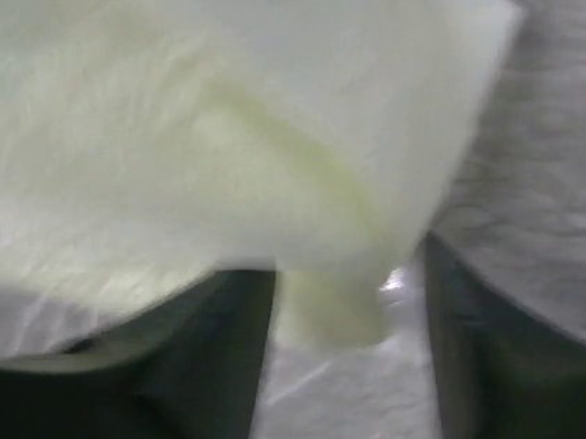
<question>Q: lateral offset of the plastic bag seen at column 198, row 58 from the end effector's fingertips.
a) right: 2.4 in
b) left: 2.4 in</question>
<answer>b) left: 2.4 in</answer>
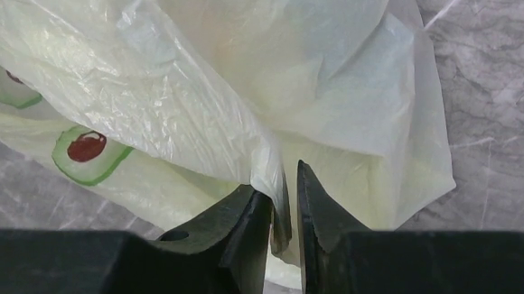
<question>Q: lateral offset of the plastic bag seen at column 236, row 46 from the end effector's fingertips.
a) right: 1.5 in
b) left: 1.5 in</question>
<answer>b) left: 1.5 in</answer>
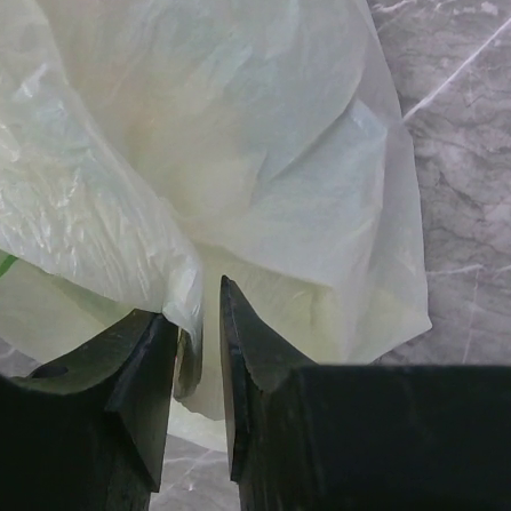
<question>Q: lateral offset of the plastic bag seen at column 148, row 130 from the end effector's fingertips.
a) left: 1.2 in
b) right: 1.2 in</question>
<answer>a) left: 1.2 in</answer>
